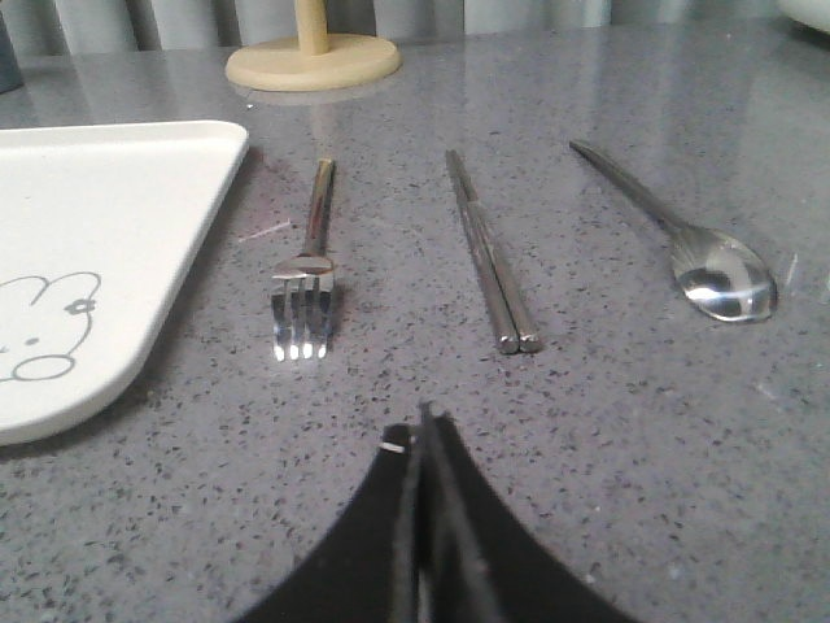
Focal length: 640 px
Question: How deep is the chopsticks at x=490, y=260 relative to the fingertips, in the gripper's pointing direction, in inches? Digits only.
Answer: 6.3

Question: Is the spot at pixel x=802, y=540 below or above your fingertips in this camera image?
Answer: Below.

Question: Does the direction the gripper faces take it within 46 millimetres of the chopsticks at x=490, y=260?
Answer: Yes.

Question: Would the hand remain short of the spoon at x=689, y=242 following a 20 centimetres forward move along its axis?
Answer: No.

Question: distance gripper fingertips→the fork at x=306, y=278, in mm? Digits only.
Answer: 136

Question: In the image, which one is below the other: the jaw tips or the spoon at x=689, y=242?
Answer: The jaw tips.

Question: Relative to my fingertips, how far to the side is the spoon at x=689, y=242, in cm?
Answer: right by 11.3

